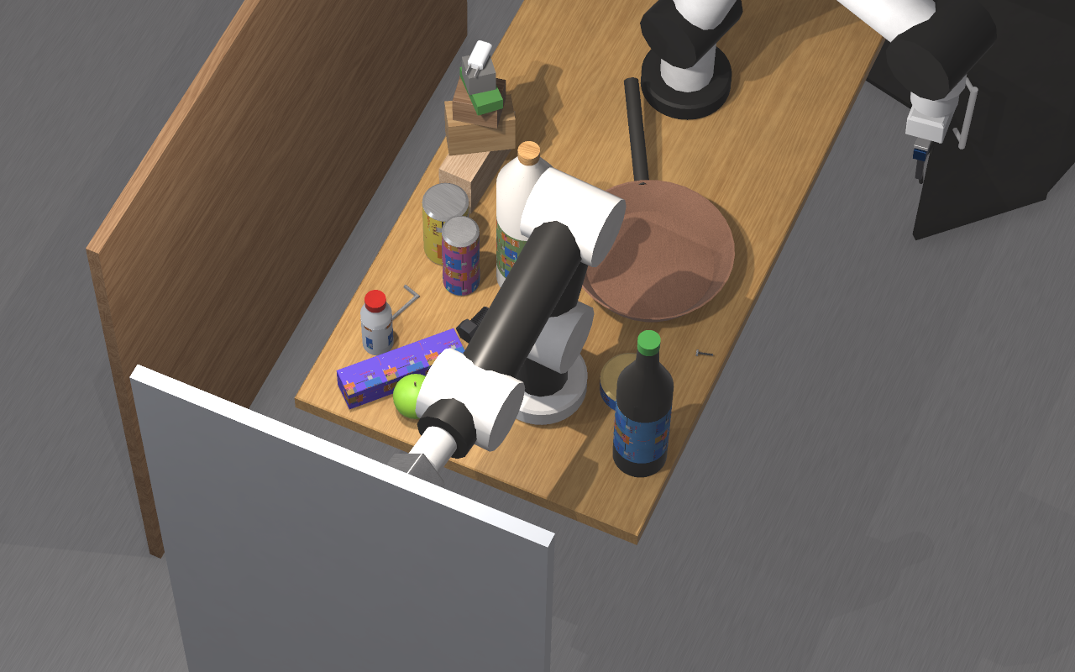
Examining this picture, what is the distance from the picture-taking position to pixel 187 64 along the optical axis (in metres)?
5.374

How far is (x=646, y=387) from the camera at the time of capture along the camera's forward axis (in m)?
3.964

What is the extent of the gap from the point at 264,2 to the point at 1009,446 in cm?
149.6

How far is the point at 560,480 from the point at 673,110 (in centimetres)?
64.0

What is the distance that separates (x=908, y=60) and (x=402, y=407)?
841 mm

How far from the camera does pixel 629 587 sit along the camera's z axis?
4.831 metres

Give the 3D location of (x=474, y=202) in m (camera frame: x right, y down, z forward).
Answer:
(-0.091, -0.194, 4.365)

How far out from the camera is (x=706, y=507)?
16.109 feet

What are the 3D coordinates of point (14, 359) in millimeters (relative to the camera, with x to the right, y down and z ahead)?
(-881, 40, 5043)

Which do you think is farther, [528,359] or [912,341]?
[912,341]

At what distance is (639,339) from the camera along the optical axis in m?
3.906

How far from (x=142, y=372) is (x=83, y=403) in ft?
4.813

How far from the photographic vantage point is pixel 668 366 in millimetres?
4237

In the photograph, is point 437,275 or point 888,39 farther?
point 437,275

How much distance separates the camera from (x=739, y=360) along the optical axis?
506.0 cm

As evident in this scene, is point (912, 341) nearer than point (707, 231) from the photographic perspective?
No

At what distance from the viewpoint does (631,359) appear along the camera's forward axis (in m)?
4.201
